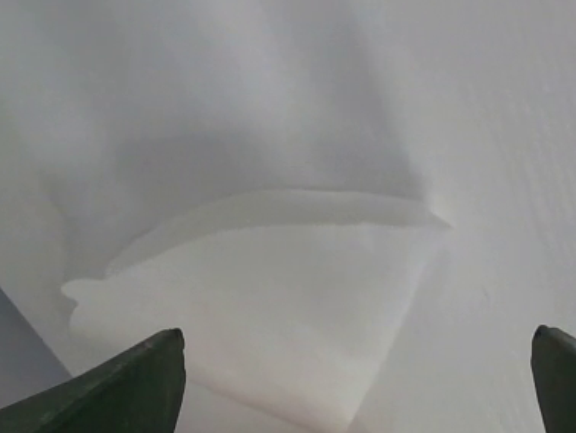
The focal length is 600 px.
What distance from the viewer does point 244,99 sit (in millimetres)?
189

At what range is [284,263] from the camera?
21.1cm

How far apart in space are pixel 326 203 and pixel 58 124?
0.304 ft

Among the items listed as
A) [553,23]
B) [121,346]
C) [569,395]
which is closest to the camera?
[569,395]

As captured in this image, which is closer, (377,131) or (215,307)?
(377,131)

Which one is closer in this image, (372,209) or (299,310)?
(372,209)

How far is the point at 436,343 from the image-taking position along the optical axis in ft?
0.681

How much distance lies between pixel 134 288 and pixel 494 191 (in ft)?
0.451

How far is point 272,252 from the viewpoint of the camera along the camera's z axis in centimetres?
21.0

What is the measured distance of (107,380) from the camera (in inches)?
4.32

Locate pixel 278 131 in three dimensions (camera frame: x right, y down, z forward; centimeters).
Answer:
(-0.3, -2.6, 19.0)

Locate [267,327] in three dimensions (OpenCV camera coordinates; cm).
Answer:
(-0.8, 4.2, 22.5)

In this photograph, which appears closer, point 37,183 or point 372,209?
point 372,209

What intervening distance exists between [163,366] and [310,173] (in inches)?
3.26

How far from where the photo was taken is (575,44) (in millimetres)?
156

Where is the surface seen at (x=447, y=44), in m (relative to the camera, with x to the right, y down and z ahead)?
(0.044, -0.048, 0.165)

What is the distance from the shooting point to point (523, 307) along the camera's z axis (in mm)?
192

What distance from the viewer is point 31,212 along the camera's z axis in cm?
23.0

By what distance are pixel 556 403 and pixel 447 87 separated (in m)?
0.093

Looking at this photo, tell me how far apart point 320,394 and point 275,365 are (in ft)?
0.071

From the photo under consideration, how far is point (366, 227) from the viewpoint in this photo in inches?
7.72

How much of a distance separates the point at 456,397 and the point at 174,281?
0.115 metres

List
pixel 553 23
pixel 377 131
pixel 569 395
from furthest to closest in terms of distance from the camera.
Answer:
pixel 377 131 → pixel 553 23 → pixel 569 395
